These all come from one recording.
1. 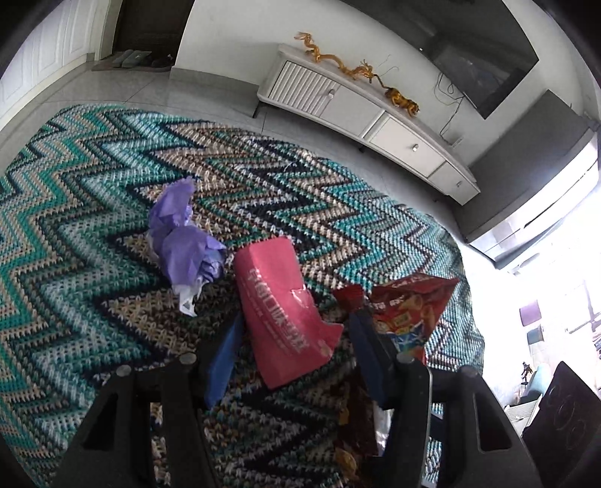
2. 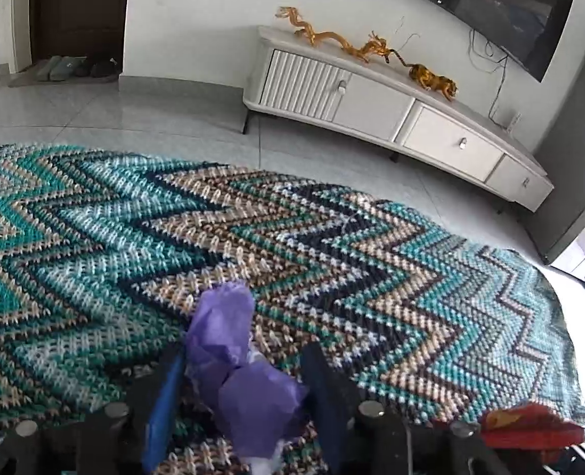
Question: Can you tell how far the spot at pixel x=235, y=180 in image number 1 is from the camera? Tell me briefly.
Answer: Roughly 16.8 cm.

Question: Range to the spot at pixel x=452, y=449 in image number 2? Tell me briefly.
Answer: I'd say 5.9 cm.

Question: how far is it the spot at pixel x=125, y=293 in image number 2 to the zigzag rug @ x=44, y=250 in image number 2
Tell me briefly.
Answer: Around 5.4 cm.

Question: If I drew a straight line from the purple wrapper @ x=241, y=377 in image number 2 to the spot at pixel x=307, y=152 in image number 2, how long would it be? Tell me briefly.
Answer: I'd say 119.5 cm.

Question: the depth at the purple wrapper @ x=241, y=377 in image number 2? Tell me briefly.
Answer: It's roughly 8.9 cm from the lens.

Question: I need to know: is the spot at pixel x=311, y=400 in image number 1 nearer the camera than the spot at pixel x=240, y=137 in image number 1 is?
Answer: Yes.

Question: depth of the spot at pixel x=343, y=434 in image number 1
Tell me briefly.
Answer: Roughly 10.7 cm from the viewpoint.

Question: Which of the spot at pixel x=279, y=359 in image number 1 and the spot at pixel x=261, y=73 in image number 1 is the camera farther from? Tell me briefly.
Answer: Looks like the spot at pixel x=261, y=73 in image number 1.

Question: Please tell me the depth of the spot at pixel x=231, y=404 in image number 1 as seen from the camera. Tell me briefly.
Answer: That's 9.9 cm.

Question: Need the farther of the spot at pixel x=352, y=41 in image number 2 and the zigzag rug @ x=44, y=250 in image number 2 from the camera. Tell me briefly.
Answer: The spot at pixel x=352, y=41 in image number 2 is further away.

